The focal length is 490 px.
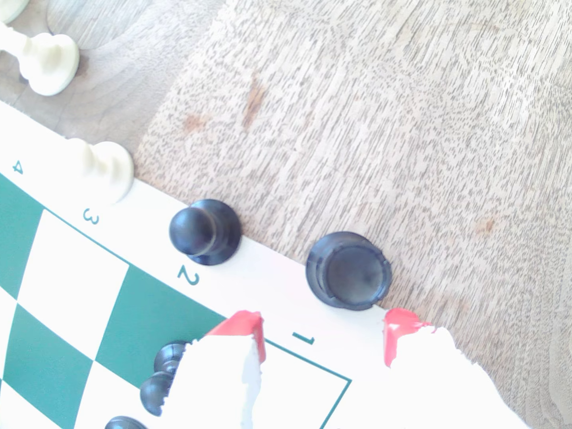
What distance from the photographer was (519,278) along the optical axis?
0.14 meters

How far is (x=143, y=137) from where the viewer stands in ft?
0.47

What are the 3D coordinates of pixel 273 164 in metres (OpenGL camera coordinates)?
(-0.004, 0.014, -0.140)

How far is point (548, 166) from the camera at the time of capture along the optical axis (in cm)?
13.5

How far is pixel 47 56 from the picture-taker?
128mm

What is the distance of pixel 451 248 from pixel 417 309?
0.02 meters

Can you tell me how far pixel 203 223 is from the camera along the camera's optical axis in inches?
4.41

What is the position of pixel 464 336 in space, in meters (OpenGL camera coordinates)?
(0.053, -0.037, -0.137)

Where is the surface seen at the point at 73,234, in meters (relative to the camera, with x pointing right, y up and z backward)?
(-0.070, -0.006, -0.144)

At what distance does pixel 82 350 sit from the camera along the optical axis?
5.67 inches

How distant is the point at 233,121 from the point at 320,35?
0.04 metres

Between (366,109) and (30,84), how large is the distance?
11.5 cm

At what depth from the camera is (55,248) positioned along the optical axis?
5.70 inches

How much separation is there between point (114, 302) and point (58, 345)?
3.1cm

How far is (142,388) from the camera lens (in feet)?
0.43

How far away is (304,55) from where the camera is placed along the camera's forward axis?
14.1 cm

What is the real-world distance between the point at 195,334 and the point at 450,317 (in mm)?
76
